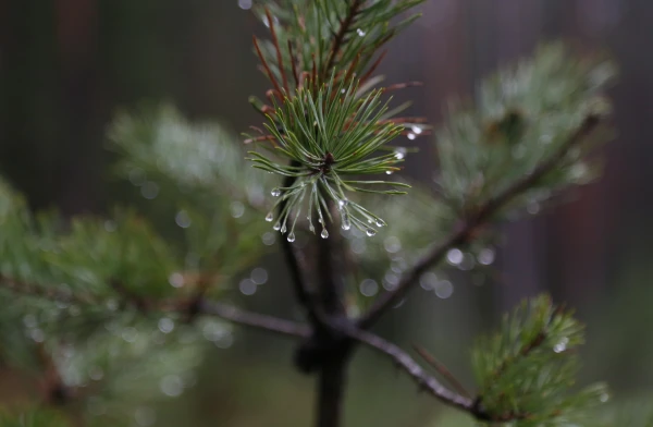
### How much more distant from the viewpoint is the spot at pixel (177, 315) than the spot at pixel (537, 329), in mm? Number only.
80

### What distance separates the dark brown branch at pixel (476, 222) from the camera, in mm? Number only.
385

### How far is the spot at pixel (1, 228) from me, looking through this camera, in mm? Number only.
371

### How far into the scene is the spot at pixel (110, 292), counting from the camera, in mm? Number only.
356

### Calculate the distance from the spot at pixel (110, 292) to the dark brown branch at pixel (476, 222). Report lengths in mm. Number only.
179

